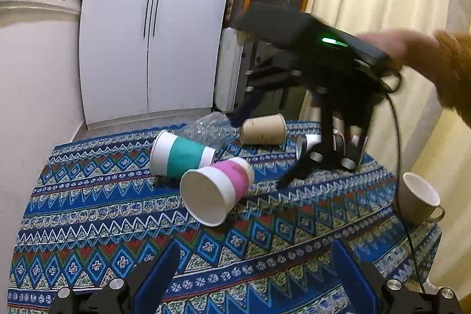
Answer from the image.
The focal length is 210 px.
Looking at the picture, is the white cabinet at (152, 37) down or up from the pink-banded cup at (218, 188)? Just say which.
Options: up | down
up
To put the white cabinet at (152, 37) where the brown paper cup at (264, 129) is, should it go right or left in the photo?
Options: left | right
right
What is the depth of the white cabinet at (152, 37) relative to the pink-banded cup at (218, 188), as seen from the camera: closer or farther?
Options: farther | closer
farther
The brown paper cup at (264, 129) is the destination. Which way should the teal-banded cup at (180, 159) be pushed: left or right?
Options: left | right
right
If the white cabinet at (152, 37) were pushed to the teal-banded cup at (180, 159), would it move closer to the viewer or farther from the viewer?
Options: farther | closer
closer
Down or up in the picture: which way must the brown paper cup at (264, 129) go to end up at the white cabinet at (152, 37)?
Options: up | down
up
